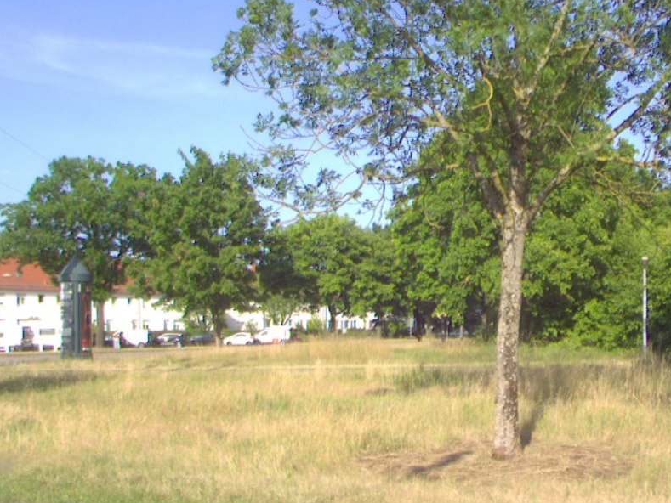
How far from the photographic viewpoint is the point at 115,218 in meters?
60.3

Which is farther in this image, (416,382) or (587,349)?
(587,349)

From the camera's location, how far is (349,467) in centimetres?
989

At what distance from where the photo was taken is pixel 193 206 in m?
48.0

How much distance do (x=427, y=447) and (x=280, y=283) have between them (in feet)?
148

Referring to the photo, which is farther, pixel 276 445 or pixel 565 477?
pixel 276 445

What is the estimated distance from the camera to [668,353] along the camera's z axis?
28.2m

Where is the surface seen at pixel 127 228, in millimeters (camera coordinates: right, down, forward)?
(-14420, -1463, 60946)

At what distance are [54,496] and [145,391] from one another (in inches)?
508

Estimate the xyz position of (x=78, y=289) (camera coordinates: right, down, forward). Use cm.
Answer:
(-1262, 191, 4298)

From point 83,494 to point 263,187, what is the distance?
20.9ft

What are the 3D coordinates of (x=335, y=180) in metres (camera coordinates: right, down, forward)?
(0.02, -1.04, 13.21)

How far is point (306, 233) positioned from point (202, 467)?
48073mm

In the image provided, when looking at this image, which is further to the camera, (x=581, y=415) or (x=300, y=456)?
(x=581, y=415)

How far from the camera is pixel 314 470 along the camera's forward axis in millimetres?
9839

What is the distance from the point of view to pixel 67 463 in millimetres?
9923

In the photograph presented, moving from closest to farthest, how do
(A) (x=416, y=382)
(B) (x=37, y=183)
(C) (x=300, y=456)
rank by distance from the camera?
(C) (x=300, y=456) < (A) (x=416, y=382) < (B) (x=37, y=183)

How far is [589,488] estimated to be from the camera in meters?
7.96

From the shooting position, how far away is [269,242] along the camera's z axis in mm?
50587

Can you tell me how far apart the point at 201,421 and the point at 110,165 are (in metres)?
53.4

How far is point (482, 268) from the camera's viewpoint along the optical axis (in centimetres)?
3379

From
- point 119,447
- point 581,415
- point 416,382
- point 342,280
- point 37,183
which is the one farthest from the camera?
point 37,183

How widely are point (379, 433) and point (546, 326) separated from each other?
24.6 m
